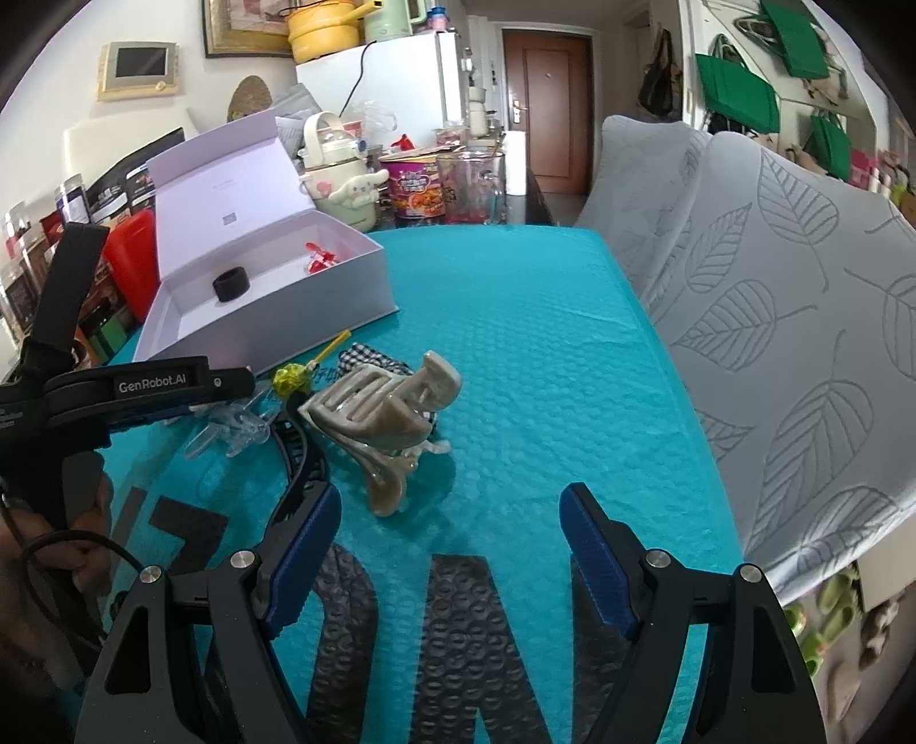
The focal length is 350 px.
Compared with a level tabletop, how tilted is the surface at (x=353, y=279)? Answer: 88 deg.
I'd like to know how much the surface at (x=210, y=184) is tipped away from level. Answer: 33 deg.
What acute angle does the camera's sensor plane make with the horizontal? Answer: 48 deg.
